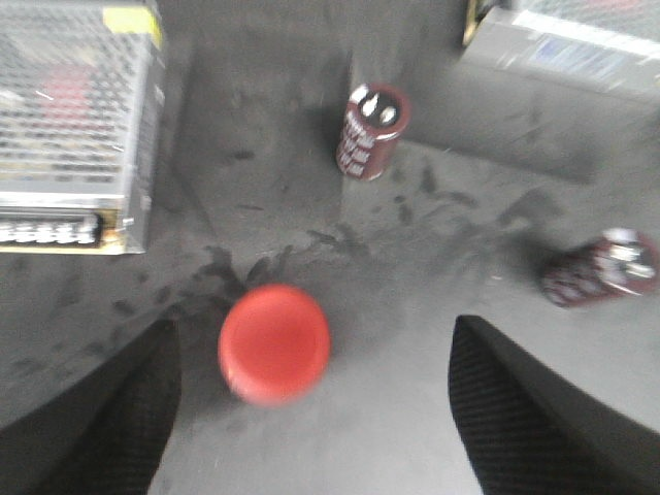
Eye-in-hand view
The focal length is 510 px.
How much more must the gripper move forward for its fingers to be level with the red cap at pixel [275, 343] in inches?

2.0

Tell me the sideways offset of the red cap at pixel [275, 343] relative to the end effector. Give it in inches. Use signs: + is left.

+0.6

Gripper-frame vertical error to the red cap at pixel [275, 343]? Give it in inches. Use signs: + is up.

-1.3

